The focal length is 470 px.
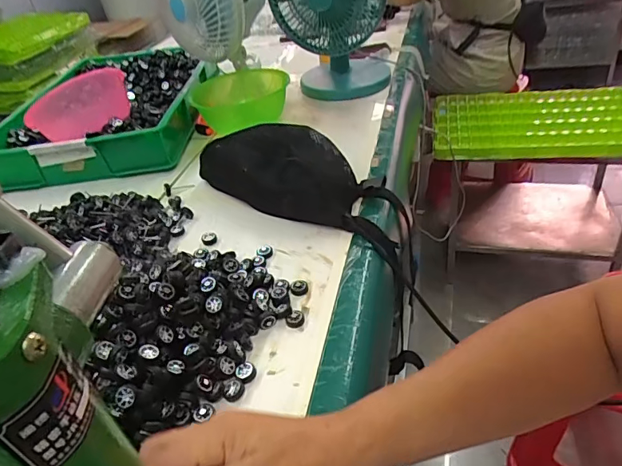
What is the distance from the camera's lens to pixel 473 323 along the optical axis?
160.3 centimetres

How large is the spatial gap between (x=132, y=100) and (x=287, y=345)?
80.6 cm

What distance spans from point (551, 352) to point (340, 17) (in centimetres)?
76.9

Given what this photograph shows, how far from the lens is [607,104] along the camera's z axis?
4.801 feet

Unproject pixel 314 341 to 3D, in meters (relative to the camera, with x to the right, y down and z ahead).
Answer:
(0.004, 0.108, 0.467)

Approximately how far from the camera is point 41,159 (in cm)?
79.1

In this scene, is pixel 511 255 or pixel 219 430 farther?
pixel 511 255

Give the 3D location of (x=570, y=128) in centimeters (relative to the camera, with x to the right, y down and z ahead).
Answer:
(74.8, -30.2, 135.0)

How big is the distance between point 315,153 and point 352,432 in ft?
1.385

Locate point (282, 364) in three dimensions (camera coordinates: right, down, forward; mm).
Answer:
(-28, 126, 450)

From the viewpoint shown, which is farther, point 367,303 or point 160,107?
point 160,107

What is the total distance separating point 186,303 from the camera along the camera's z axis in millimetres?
457

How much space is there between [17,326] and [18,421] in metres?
0.027

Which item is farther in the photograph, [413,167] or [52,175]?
[413,167]

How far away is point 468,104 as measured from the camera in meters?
1.605

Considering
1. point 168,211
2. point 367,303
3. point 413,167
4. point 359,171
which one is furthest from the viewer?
point 413,167

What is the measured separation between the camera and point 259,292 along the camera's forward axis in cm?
50.6

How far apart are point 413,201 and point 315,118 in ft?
1.724

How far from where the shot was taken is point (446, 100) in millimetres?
1650

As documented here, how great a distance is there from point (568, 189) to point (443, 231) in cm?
48.1

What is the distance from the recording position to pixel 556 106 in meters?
1.504

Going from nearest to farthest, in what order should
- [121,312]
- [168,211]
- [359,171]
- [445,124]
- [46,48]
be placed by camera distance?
[121,312] → [168,211] → [359,171] → [445,124] → [46,48]

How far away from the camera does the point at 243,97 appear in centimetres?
95.4
